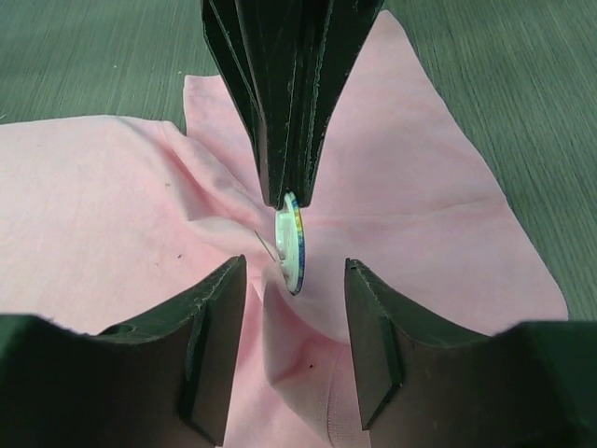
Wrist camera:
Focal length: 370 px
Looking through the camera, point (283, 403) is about 192 millimeters away.
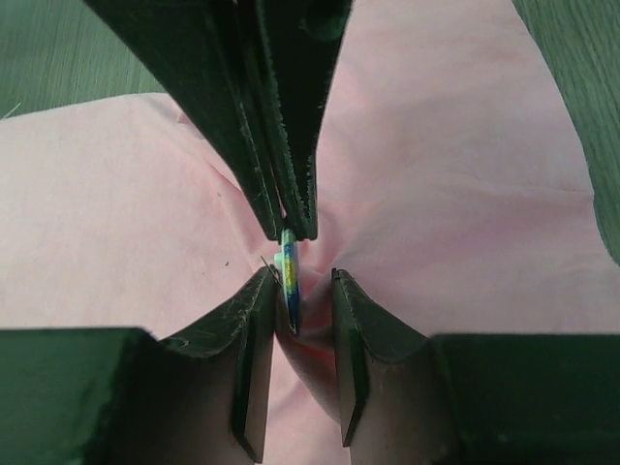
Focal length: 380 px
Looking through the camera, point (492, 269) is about 178 millimeters away.
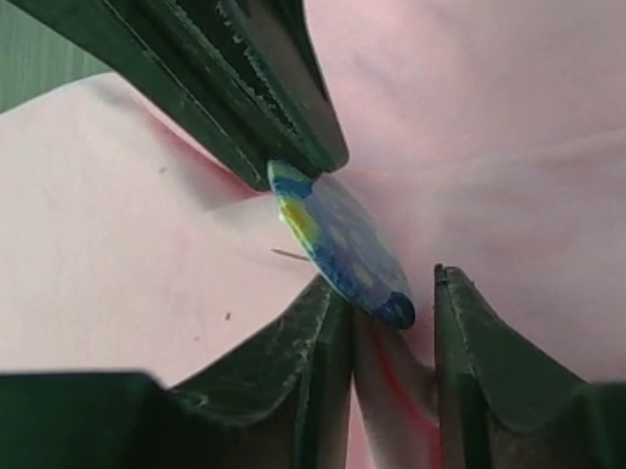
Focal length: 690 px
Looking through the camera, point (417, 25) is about 240 millimeters away.
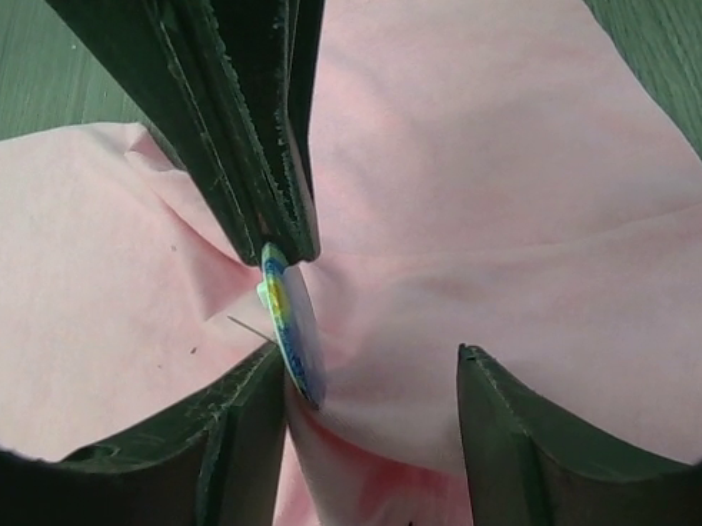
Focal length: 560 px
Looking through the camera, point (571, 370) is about 177 millimeters away.
